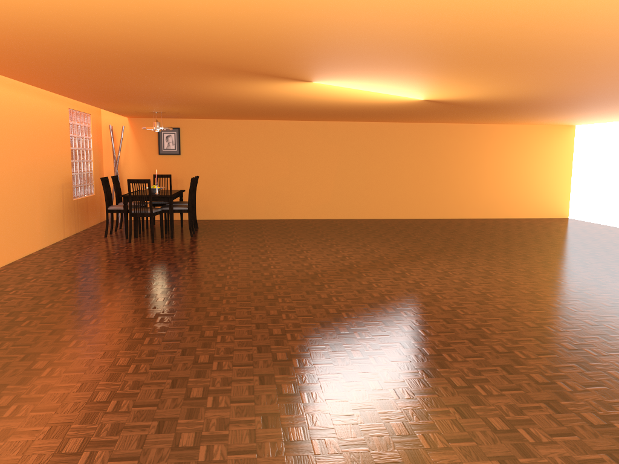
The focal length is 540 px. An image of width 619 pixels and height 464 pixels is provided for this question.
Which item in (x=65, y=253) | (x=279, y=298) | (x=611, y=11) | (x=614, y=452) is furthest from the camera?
(x=65, y=253)

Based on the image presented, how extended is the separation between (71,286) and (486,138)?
25.2 feet

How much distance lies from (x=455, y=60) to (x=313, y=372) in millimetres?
2183

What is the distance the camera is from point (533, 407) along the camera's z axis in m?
2.36

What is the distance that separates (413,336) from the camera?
3283mm

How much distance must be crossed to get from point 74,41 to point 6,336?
1.78 metres

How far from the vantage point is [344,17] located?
8.01ft

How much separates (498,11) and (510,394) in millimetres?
1720

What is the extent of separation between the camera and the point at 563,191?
32.9 feet

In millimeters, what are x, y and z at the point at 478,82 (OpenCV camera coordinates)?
(1404, -1243, 4453)

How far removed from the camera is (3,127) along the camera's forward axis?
5273mm

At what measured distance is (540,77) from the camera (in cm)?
413

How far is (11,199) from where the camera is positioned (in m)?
5.44

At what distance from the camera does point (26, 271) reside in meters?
5.02

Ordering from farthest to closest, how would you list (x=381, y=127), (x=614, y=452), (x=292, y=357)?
(x=381, y=127) → (x=292, y=357) → (x=614, y=452)

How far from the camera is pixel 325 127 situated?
9329mm

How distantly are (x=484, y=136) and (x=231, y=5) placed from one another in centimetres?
824

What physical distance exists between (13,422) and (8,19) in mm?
1824

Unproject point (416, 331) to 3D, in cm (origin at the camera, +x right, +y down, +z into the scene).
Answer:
(68, 63, 339)

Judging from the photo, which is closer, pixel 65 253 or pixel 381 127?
pixel 65 253

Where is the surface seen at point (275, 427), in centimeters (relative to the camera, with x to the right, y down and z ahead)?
(-14, 79, 217)

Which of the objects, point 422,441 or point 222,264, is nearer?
point 422,441

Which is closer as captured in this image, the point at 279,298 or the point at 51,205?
the point at 279,298
